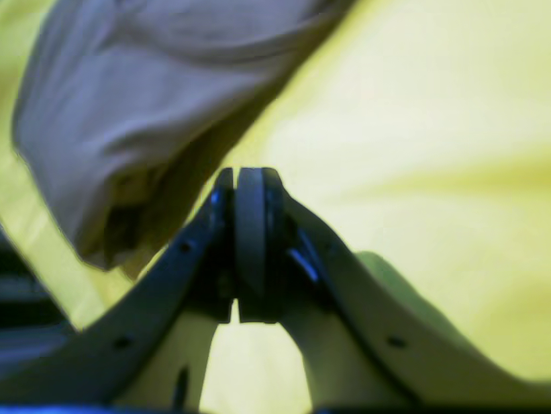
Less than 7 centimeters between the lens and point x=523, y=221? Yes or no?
no
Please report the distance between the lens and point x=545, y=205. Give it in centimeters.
The camera is 15.2 centimeters from point x=545, y=205.
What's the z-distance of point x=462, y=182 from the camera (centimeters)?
Its depth is about 16.8 centimeters.
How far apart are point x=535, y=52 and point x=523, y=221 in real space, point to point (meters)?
The distance is about 0.073 meters.
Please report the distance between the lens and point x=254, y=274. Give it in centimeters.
About 9.2 centimeters.
